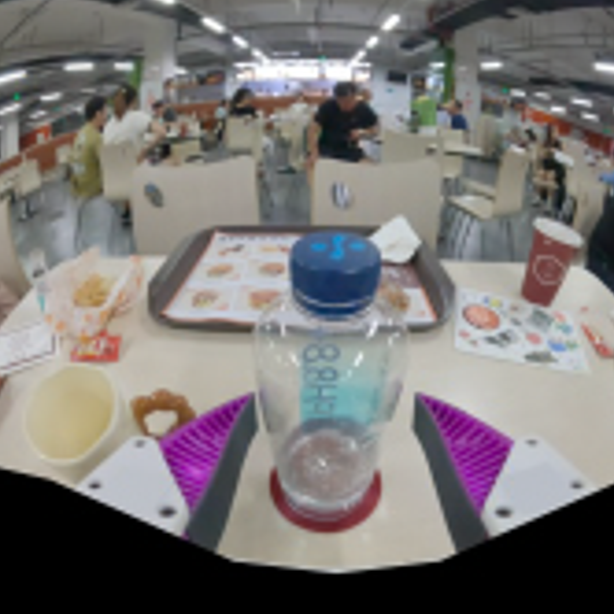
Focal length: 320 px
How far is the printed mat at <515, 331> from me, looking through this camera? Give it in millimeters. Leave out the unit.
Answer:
377
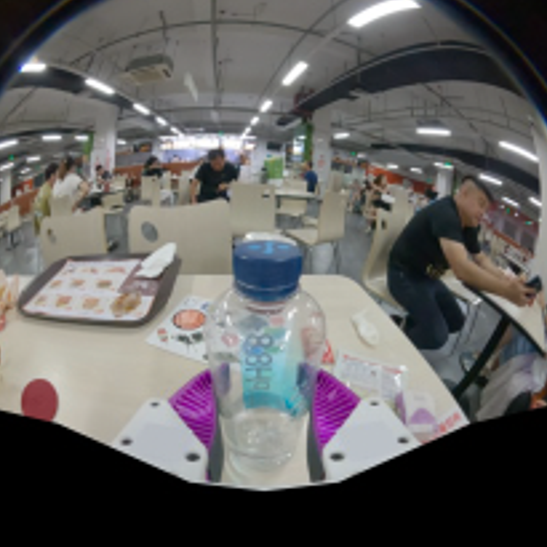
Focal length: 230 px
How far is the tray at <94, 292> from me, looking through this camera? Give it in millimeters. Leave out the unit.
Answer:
384
